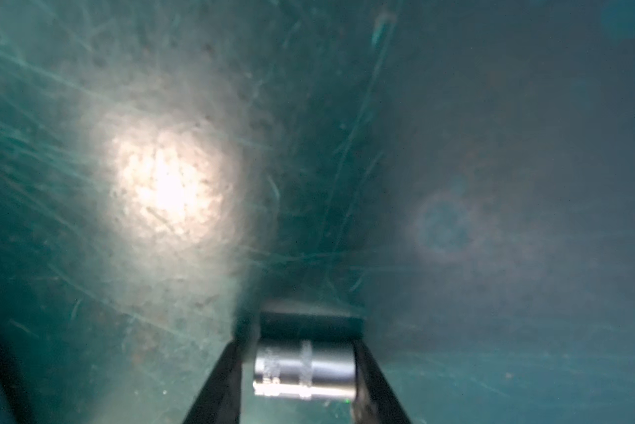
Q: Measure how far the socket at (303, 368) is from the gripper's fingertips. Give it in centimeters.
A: 1.3 centimeters
